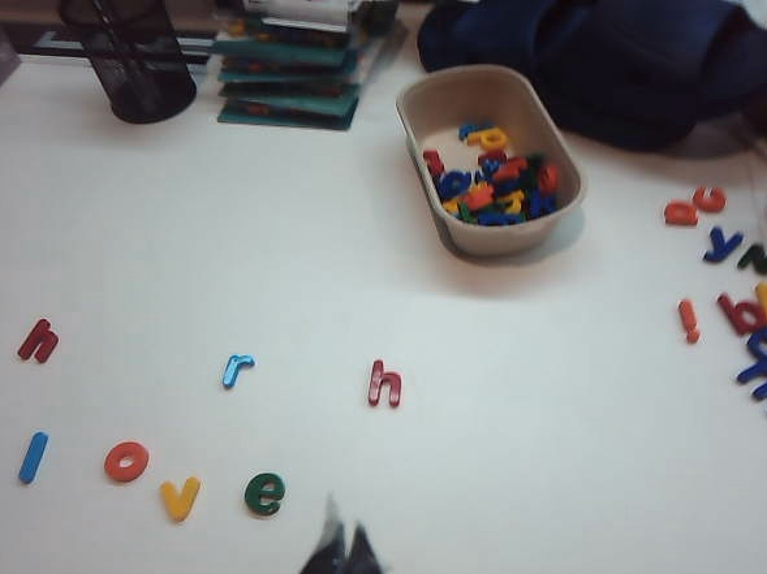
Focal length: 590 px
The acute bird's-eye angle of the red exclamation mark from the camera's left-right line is 86 deg.
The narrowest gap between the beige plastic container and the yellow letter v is 23cm.
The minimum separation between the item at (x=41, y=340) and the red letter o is 10cm.
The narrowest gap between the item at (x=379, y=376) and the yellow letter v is 11cm.
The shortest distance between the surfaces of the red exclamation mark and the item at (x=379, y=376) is 20cm.
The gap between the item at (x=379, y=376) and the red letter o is 14cm.
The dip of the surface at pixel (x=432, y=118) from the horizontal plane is 77 deg.
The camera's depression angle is 52 deg.
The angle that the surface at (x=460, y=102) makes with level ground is 73 deg.
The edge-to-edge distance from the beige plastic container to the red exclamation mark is 9cm.
